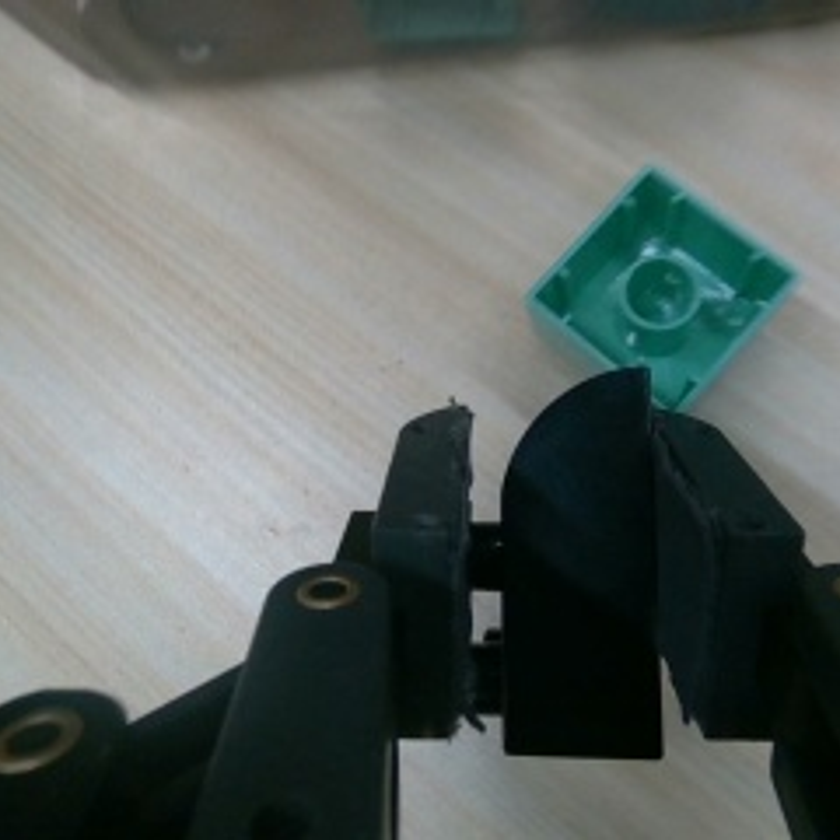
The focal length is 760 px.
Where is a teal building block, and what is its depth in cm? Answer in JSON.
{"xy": [663, 288], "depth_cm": 13.3}
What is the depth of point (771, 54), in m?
0.15
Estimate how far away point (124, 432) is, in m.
0.15
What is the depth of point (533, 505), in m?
0.09
